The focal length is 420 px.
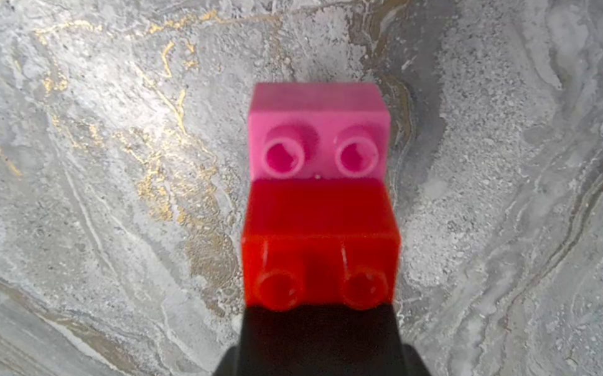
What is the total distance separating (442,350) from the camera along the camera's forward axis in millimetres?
281

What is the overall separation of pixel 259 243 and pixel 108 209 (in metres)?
0.154

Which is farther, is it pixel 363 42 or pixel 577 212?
pixel 577 212

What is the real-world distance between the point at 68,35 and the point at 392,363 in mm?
169

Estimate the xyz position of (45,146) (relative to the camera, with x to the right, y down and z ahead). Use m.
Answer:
(-0.116, -0.019, 0.197)

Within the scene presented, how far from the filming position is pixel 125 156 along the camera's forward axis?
7.91 inches

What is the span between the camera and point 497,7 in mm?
169

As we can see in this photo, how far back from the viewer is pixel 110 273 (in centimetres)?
23.7

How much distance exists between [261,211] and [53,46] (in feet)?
0.447

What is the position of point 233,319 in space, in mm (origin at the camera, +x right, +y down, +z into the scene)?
(-39, 70, 258)

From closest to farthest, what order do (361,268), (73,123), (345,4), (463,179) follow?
1. (361,268)
2. (345,4)
3. (73,123)
4. (463,179)

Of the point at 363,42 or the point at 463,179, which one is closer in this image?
the point at 363,42

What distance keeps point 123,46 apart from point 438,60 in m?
0.136

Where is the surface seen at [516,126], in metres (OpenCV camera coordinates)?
(0.107, -0.029, 0.199)

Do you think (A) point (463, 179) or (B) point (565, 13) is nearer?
(B) point (565, 13)

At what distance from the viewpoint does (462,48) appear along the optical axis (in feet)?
0.584

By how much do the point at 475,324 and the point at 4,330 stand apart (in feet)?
0.907

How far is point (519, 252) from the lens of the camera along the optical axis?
240mm

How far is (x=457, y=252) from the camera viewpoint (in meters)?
0.239

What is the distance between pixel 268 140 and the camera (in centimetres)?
9.9

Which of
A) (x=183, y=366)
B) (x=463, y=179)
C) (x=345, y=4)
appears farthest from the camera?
(x=183, y=366)

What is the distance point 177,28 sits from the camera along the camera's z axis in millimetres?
171
